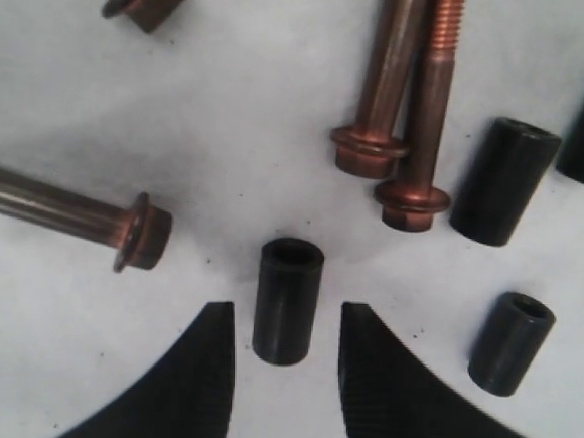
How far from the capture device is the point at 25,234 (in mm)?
124

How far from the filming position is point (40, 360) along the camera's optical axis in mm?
143

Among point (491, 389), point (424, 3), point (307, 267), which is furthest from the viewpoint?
point (491, 389)

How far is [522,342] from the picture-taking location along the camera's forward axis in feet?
0.561

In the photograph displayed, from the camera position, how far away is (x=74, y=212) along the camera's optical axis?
115mm

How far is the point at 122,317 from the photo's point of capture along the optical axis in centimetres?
14.3

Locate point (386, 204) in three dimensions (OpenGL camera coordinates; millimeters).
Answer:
(26, 4, -135)

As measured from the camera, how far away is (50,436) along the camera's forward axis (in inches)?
6.19

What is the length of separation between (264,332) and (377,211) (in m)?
0.048

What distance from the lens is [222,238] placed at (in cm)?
13.9

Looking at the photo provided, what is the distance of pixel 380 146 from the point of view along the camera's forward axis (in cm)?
12.1

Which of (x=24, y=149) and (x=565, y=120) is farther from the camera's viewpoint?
(x=565, y=120)

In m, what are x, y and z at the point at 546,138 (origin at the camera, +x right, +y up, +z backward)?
(0.066, 0.021, -0.132)

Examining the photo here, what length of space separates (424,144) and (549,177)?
0.056m

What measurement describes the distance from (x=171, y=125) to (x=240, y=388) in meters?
0.094

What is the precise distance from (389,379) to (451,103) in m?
0.083

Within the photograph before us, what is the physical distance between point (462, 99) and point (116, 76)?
9.0 cm

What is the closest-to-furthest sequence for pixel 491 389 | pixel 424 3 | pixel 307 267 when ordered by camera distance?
pixel 424 3
pixel 307 267
pixel 491 389

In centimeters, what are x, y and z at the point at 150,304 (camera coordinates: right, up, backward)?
(-4.1, -2.5, -14.3)

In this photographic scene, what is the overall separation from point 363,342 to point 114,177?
0.236 ft

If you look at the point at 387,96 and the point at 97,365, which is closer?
the point at 387,96

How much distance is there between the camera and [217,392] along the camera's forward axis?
9.5 cm

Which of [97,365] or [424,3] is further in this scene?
[97,365]
